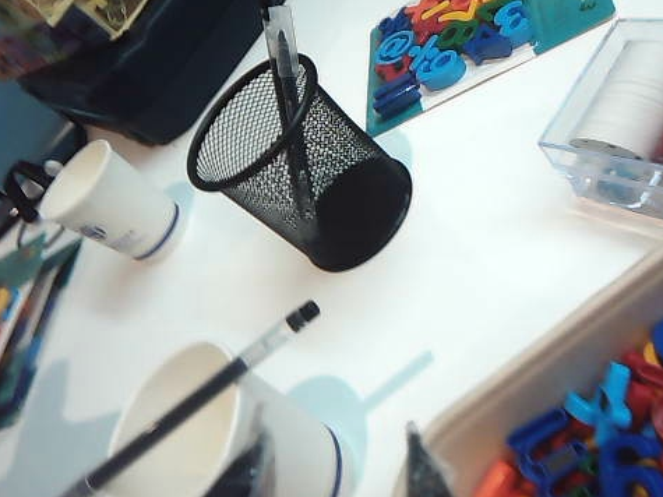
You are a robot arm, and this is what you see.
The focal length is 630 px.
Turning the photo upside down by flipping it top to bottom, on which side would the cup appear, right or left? left
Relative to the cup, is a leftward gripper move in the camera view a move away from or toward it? toward
